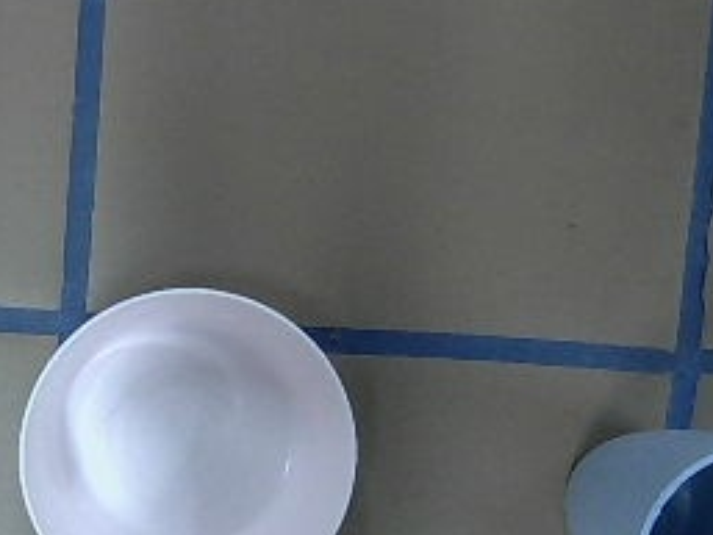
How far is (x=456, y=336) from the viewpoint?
510 millimetres

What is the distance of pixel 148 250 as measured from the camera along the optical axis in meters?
0.488

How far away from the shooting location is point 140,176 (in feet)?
1.598

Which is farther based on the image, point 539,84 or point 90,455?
point 539,84

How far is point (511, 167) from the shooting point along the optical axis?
513 mm

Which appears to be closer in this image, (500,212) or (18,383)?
(18,383)

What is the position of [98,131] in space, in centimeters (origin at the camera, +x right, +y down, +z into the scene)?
(-9.7, -5.2, 48.4)

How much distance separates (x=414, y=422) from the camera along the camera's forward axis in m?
0.508

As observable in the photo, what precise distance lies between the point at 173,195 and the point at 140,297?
0.192ft

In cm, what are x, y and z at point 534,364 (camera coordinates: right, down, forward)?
(6.8, 3.8, 51.6)

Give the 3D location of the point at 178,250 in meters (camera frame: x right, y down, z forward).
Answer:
(-0.068, -0.007, 0.490)

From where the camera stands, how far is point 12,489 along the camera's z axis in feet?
1.573

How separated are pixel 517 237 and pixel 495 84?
5.9cm

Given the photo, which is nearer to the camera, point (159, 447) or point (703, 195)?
point (159, 447)

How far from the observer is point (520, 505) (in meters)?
0.516

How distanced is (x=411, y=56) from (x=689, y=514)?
0.204 m

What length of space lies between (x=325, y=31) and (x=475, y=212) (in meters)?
0.090

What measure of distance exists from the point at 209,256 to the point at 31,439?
99mm

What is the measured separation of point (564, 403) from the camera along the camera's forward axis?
0.518 meters

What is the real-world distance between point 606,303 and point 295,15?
0.164 metres

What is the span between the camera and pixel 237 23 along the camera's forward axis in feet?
1.617
